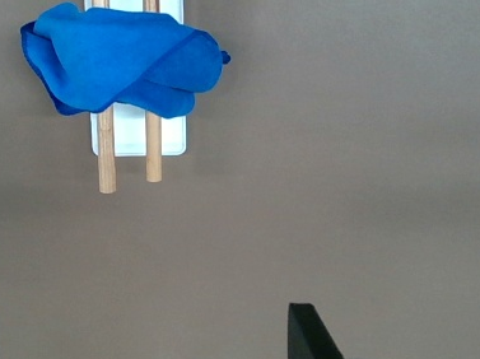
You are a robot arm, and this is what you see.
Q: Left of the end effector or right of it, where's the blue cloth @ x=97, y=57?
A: Left.
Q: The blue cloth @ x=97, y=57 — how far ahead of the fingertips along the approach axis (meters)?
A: 0.247 meters.
